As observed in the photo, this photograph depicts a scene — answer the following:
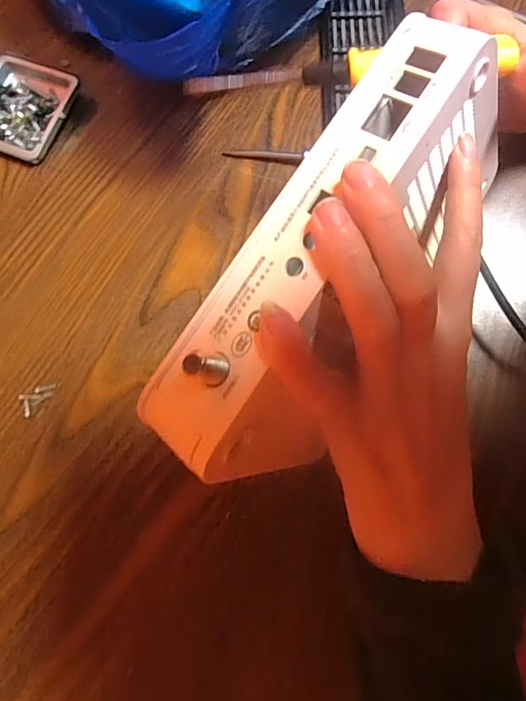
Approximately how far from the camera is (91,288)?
0.319 metres

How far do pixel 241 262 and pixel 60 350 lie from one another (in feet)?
0.634

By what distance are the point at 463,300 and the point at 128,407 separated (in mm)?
207

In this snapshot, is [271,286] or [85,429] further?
[85,429]

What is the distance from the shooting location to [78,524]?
1.001ft

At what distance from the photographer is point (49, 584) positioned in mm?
304

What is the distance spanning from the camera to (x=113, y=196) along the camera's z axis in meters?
0.323

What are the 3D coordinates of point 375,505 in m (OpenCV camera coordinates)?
(0.044, 0.051, 0.198)

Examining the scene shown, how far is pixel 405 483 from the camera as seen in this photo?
19.4 cm

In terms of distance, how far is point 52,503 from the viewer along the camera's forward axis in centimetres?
30.7

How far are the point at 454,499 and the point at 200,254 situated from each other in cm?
20.1

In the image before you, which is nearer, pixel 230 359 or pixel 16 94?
pixel 230 359

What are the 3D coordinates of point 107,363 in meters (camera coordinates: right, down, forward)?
(-0.089, -0.002, 0.312)

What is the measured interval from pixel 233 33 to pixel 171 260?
154 mm

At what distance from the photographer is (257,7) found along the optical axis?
0.833 feet

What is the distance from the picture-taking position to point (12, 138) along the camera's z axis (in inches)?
12.95

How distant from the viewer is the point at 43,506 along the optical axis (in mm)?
308

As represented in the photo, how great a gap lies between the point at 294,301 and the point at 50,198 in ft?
0.831

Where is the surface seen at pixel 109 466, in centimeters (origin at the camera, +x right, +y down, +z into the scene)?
(-8.1, 5.3, 30.7)

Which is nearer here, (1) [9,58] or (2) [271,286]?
(2) [271,286]

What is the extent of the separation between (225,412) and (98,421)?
0.575 feet
